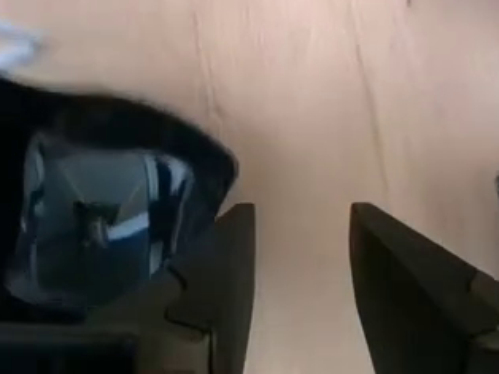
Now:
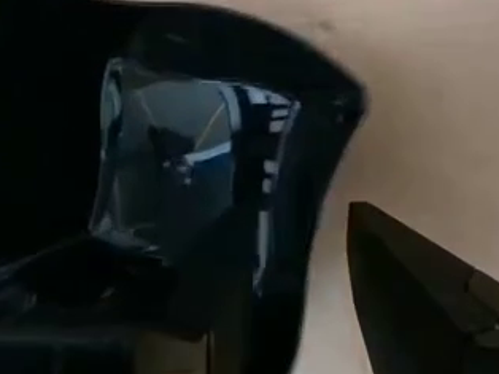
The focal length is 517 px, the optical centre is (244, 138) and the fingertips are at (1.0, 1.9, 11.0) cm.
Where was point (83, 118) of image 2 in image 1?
[7, 181]
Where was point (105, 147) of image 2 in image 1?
[26, 210]
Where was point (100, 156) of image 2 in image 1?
[22, 217]
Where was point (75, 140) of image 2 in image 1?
[0, 203]
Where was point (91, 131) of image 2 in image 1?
[13, 194]
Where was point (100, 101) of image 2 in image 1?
[24, 168]
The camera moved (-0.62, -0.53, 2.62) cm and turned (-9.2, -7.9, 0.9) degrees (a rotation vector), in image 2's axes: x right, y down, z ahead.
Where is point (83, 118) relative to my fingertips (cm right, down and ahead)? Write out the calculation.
In image 1: (7, 181)
Lens distortion: small, but the parallax is too slight for a reliable depth
Depth by eye ≈ 12.2 cm
Right of the camera = (x − centre x) × depth / focal length = (83 − 244) × 12.2 / 517 = -3.8 cm
Down from the camera = (y − centre y) × depth / focal length = (118 − 138) × 12.2 / 517 = -0.5 cm
From the fingertips = (right, down, depth) − fingertips = (-3.8, -0.5, 12.2) − (1.0, 1.9, 11.0) = (-4.8, -2.4, 1.2) cm
If I closed now, would that point be between the fingertips? no
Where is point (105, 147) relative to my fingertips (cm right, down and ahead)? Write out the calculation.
In image 1: (26, 210)
Lens distortion: small
With the camera's turn undone = (26, 210) rotated by (9.2, 7.9, -0.9) degrees = (108, 128)
Parallax in y = 128 − 147 = -19 px
Pixels from centre = 128 − 138 = -10 px
Depth = (focal length × move down − pixels from centre × move ahead) / parallax = (517 × (-0.53) − (-10) × 2.62) / (-19) = (-274.01 − (-26.2)) / (-19) = -247.81 / (-19) = 13.0 cm
Right of the camera = (x − centre x) × depth / focal length = (105 − 244) × 13.0 / 517 = -3.5 cm
Down from the camera = (y − centre y) × depth / focal length = (147 − 138) × 13.0 / 517 = 0.2 cm
From the fingertips = (right, down, depth) − fingertips = (-3.5, 0.2, 13.0) − (1.0, 1.9, 11.0) = (-4.5, -1.7, 2.0) cm
If I closed now, would that point be between the fingertips? no
